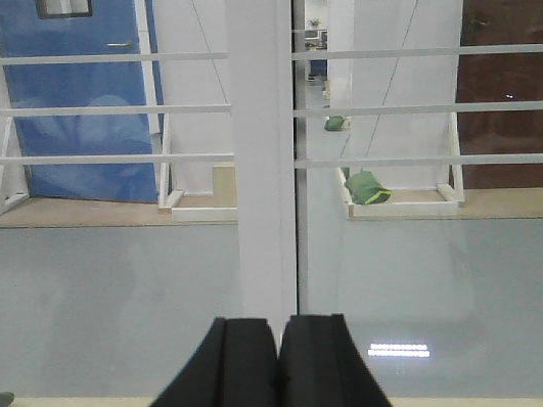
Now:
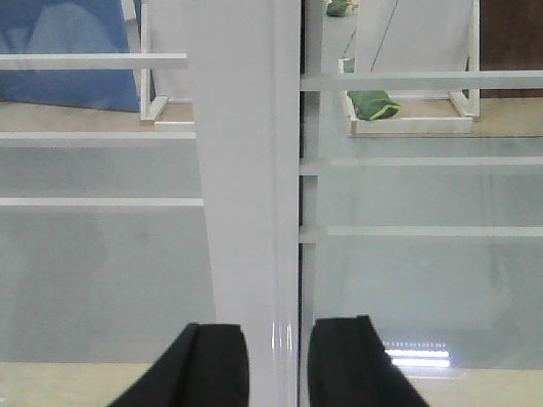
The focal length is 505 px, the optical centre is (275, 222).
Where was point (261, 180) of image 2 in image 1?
[269, 124]
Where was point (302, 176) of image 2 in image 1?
[296, 122]
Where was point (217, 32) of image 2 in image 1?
[243, 25]
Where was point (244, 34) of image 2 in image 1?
[260, 26]
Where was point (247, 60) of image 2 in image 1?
[261, 42]
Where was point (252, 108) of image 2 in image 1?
[264, 73]
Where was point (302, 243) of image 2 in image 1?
[297, 174]
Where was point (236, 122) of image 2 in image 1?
[254, 83]
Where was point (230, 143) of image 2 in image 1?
[250, 98]
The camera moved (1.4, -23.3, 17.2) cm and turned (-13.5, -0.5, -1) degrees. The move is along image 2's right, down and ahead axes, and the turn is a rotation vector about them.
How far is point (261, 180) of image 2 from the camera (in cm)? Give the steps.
In image 1: (269, 124)
Lens distortion: small
With the camera's turn undone = (269, 124) rotated by (13.5, 0.5, 1) degrees = (276, -8)
Shift in y = -8 - 180 = -188 px
Pixels from centre = -8 - 222 = -230 px
Depth = (focal length * move down - pixels from centre * move ahead) / shift = (505 * (-23.3) - (-230) * 17.2) / (-188) = (-11766.5 - (-3956)) / (-188) = -7810.5 / (-188) = 41.5 cm
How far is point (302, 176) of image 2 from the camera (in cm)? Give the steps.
In image 1: (296, 122)
Lens distortion: small
With the camera's turn undone = (296, 122) rotated by (13.5, 0.5, 1) degrees = (305, -10)
Shift in y = -10 - 176 = -186 px
Pixels from centre = -10 - 222 = -232 px
Depth = (focal length * move down - pixels from centre * move ahead) / shift = (505 * (-23.3) - (-232) * 17.2) / (-186) = (-11766.5 - (-3990.4)) / (-186) = -7776.1 / (-186) = 41.8 cm
